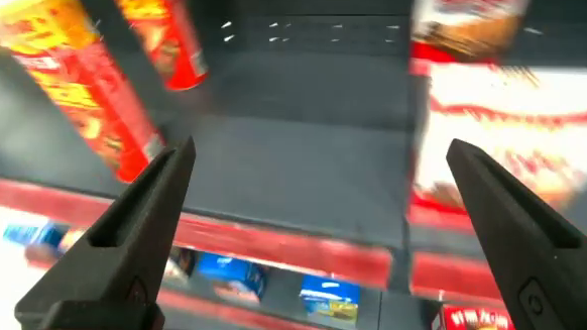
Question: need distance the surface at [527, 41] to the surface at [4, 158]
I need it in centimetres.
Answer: 68.4 cm

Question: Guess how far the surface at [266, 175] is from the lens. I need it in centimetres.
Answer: 36.5 cm

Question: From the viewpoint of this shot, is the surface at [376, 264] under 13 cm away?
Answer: no

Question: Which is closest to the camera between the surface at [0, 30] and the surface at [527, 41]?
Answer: the surface at [0, 30]

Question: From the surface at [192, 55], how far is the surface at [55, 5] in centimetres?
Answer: 23.5 cm

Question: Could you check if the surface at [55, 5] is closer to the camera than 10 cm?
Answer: no

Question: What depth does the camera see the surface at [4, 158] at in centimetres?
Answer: 44.1 cm

